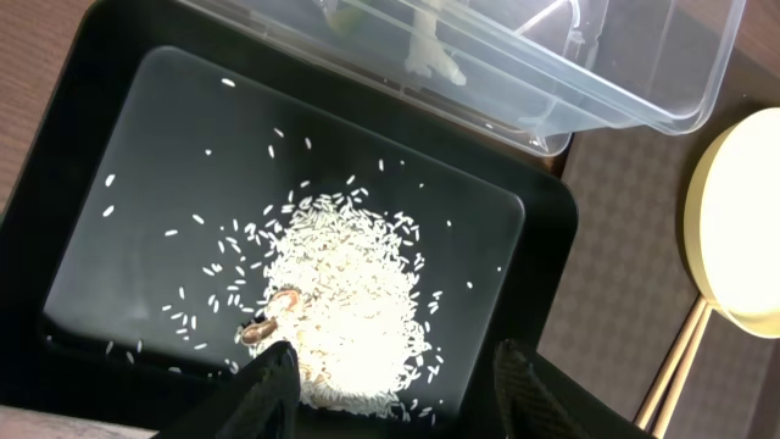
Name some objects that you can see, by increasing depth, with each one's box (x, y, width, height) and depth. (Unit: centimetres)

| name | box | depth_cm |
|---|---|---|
| clear plastic container | [183, 0, 563, 156] | 17.3 |
| black tray | [0, 0, 576, 437] | 20.6 |
| brown nut | [240, 318, 38, 28] | 22.3 |
| brown nut | [269, 289, 31, 22] | 22.7 |
| white rice pile | [250, 194, 181, 223] | 23.9 |
| brown placemat | [539, 128, 158, 291] | 30.4 |
| wooden chopstick | [634, 295, 74, 134] | 32.0 |
| wooden chopstick | [652, 304, 60, 135] | 32.2 |
| yellow bowl | [684, 109, 96, 229] | 32.5 |

